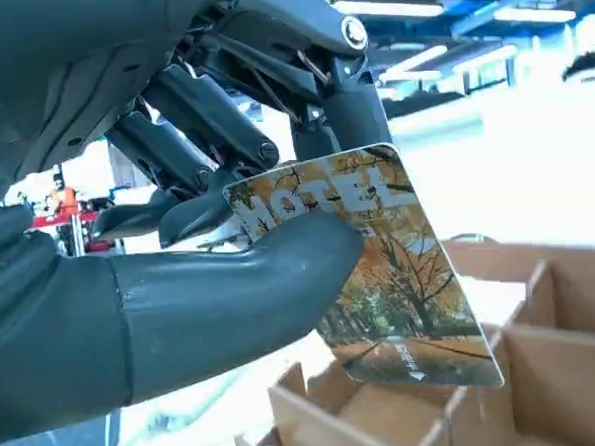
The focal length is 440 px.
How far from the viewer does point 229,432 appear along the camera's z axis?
0.337 metres

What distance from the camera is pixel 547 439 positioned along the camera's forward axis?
17.9cm

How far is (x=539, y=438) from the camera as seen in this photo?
18.2 cm

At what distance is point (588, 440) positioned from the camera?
164 mm
